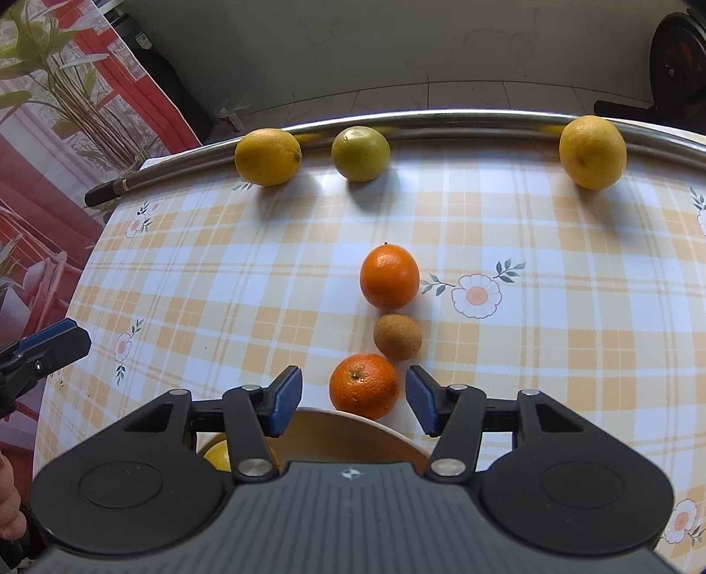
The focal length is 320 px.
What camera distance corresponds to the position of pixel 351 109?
1.15m

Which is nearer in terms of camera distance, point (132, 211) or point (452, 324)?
point (452, 324)

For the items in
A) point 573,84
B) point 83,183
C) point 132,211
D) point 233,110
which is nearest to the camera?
point 132,211

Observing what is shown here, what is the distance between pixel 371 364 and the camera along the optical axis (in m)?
0.17

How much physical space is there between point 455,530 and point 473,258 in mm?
187

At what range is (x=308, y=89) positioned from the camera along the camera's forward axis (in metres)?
1.23

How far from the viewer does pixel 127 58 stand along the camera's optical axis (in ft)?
1.76

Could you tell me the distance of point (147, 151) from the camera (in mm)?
700

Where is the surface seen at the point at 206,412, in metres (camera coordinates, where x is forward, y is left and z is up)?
(0.082, 0.040, -0.034)

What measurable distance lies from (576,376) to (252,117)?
161.3 cm

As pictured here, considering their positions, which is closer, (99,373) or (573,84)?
(99,373)

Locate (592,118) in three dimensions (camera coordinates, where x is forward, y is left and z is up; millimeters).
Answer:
(161, -171, 122)

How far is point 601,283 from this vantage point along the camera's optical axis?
0.17 meters

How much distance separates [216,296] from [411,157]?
0.20 meters

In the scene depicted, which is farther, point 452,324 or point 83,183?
point 83,183

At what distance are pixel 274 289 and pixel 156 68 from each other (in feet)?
4.65

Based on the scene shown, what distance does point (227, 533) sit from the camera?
3.8cm

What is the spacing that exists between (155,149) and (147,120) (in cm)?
8.9

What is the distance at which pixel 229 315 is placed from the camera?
9.61 inches

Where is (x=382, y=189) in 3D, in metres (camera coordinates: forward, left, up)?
(0.254, -0.025, 0.082)

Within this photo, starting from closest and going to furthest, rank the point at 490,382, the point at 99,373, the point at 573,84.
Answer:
the point at 490,382, the point at 99,373, the point at 573,84

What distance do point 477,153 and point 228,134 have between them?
1420 millimetres

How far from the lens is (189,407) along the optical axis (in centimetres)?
7.7
